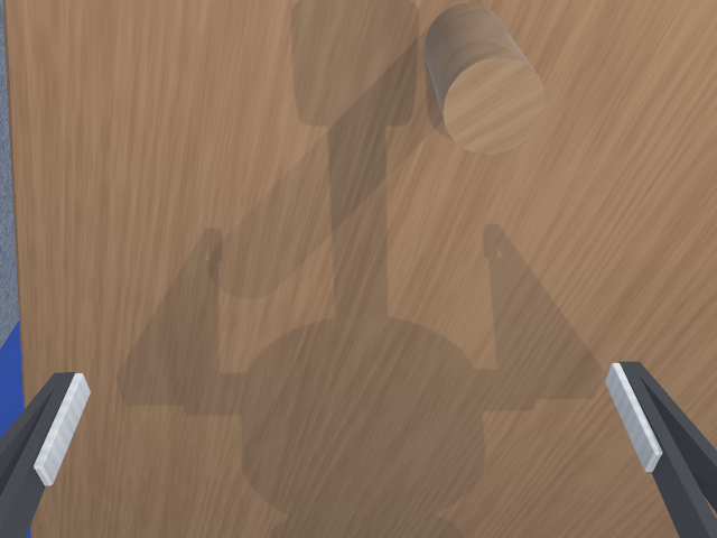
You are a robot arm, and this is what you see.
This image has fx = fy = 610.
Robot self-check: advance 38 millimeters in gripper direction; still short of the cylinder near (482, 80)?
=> yes
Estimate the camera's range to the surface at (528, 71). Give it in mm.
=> around 167 millimeters
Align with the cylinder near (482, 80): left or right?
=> right
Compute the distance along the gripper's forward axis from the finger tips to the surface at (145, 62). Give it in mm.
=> around 151 millimeters
